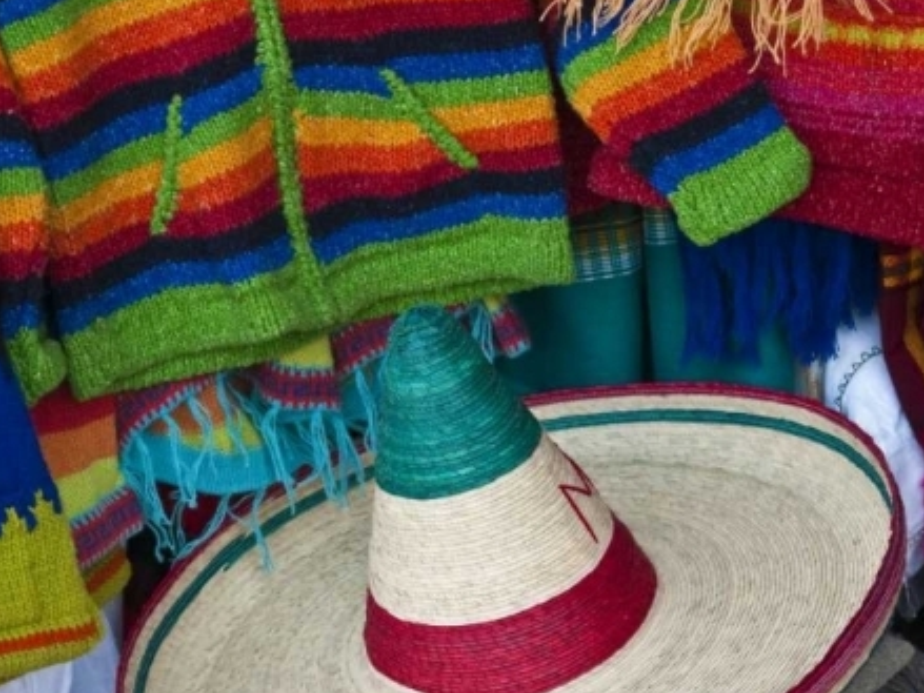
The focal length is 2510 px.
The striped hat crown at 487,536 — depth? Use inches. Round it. 70 in.
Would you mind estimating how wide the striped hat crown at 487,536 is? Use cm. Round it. 18 cm.
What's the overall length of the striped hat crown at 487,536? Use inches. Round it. 11 in.
